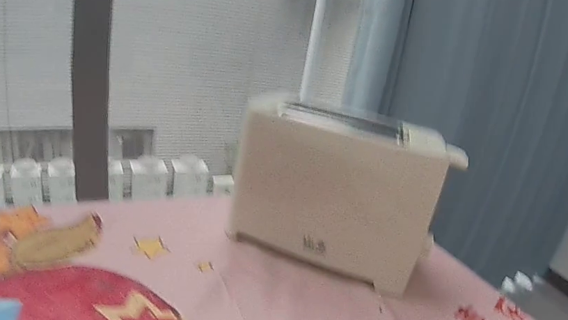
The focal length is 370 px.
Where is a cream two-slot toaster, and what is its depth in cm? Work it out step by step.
Pixel: (336, 189)
Edges: (240, 148), (431, 220)
Size in pixels = sqrt((431 - 240)^2 + (220 - 148)^2) = 204 px
Real size ≈ 20.9 cm
Depth = focal length * real size / size in pixels = 370 * 20.9 / 204 = 37.9 cm
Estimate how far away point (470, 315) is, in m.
0.322
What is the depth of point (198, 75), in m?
0.911
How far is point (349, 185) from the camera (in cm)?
35.8
